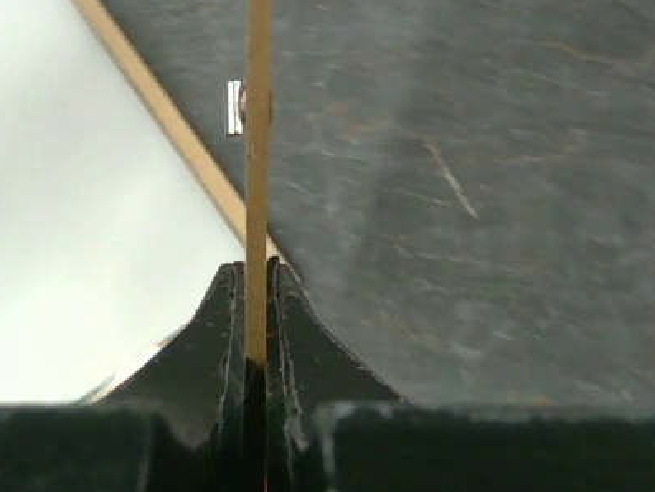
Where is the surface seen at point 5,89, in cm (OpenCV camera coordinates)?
(-26.0, -12.5, 54.7)

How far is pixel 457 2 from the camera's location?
56.3 centimetres

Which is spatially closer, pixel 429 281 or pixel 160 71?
pixel 429 281

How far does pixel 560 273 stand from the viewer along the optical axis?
50.6 centimetres

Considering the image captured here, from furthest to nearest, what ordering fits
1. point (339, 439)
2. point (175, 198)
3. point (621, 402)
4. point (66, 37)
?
1. point (66, 37)
2. point (175, 198)
3. point (621, 402)
4. point (339, 439)

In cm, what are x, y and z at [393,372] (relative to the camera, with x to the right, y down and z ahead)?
(4.3, 8.4, 49.2)

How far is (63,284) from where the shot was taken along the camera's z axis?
50.5 centimetres

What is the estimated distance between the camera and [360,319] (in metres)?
0.501

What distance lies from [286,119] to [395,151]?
86 mm

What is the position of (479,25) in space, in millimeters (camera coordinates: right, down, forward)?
(117, -172, 557)

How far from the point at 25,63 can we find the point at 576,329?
46.2 cm

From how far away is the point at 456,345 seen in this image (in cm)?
49.6

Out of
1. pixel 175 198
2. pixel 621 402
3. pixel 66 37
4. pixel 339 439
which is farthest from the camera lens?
pixel 66 37

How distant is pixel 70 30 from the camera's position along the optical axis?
56.1 cm

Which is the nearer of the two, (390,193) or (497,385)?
(497,385)

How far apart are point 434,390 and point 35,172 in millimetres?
333

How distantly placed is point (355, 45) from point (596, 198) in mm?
211

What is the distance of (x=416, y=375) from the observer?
491mm

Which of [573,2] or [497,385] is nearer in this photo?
[497,385]

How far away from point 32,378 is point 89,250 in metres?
0.098

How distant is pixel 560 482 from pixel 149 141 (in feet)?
1.736

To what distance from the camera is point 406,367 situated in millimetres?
492

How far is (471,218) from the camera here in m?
0.517
